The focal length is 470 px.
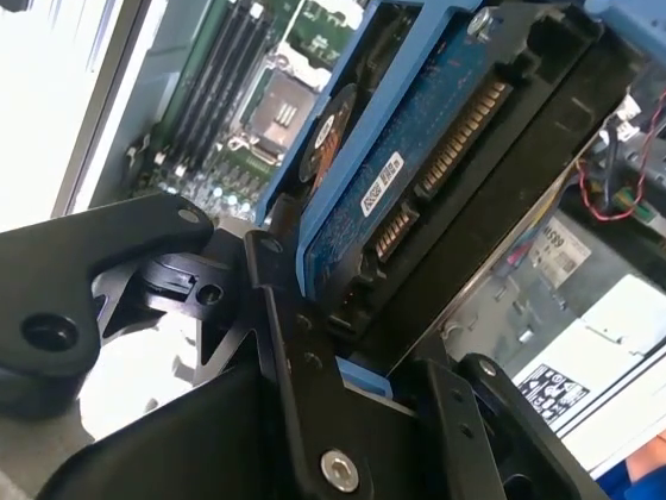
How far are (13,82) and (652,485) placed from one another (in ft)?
3.389

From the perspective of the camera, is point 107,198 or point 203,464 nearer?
point 203,464

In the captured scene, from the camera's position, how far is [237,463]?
0.067 meters

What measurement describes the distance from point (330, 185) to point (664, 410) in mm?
392

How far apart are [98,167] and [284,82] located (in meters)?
0.181

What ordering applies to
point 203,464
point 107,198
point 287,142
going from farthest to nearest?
point 287,142, point 107,198, point 203,464

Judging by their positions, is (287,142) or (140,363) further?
(140,363)

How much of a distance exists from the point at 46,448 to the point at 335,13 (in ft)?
1.274

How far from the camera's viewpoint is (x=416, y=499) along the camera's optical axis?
0.255 feet

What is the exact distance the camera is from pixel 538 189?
0.292 feet

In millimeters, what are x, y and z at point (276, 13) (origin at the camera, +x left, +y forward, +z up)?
(46, 382, 191)

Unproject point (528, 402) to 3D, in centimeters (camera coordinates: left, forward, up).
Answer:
(-4.7, 11.5, -3.7)

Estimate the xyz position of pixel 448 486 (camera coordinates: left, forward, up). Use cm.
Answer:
(-1.9, 7.5, -3.8)

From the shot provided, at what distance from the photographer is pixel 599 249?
0.355 metres

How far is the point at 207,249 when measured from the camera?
111mm

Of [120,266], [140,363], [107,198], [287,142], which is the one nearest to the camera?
[120,266]

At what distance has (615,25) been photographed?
0.253 feet

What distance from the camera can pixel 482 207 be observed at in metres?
0.093

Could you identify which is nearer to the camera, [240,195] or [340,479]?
[340,479]

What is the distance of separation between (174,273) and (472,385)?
76 mm

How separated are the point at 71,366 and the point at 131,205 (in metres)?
0.046

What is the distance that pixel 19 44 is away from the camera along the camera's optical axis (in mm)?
413

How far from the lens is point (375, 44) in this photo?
152 millimetres
